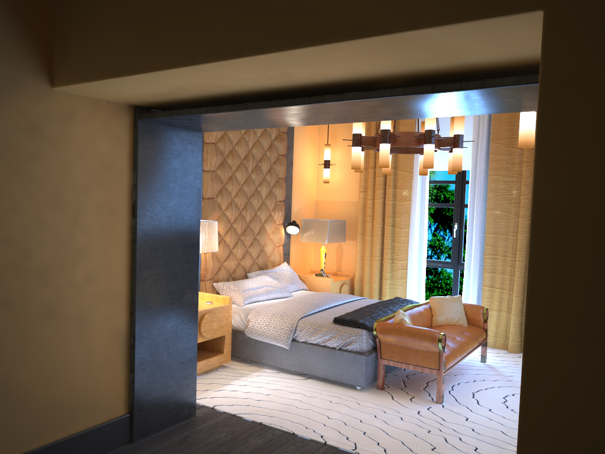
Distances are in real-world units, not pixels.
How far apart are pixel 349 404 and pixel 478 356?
2.19 m

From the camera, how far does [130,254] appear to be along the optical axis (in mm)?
3394

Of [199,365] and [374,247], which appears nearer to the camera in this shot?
[199,365]

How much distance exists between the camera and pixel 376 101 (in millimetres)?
2499

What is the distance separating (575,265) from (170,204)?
271 cm

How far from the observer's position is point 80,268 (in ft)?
10.2

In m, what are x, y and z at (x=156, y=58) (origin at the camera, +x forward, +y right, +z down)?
(2.43, -0.68, -0.84)

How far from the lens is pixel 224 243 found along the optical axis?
5850mm

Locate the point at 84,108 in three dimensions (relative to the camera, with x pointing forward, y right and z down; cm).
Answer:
(305, -127, -75)

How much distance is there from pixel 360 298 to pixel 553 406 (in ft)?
14.9

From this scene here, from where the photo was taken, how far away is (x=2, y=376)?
9.02 ft

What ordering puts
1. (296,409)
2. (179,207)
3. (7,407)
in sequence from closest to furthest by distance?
(7,407) → (179,207) → (296,409)

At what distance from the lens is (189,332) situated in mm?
3840

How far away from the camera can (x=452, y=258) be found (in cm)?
680

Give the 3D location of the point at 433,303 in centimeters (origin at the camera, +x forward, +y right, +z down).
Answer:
(557, 140, 70)

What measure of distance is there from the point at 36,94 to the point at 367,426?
304 centimetres

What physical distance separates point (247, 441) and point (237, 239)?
2.86m

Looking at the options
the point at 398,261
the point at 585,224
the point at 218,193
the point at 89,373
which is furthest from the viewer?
the point at 398,261

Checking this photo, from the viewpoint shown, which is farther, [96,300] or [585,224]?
[96,300]

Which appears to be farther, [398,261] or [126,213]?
[398,261]

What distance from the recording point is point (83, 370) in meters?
3.15

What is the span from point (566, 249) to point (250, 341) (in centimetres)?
398

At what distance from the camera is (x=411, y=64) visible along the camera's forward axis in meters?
2.17
